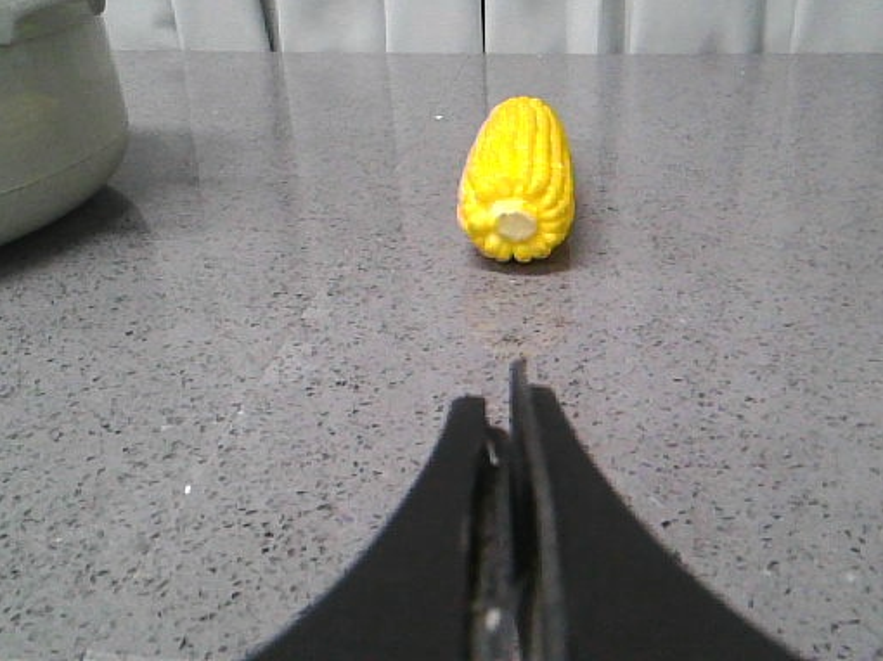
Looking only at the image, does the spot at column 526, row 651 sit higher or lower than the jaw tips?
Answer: Lower.
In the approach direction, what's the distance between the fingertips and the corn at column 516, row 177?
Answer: ~9.6 inches.
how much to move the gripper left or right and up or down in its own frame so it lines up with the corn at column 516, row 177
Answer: 0.3 inches to the right / 1.4 inches down.
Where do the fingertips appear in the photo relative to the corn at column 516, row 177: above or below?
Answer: Below.
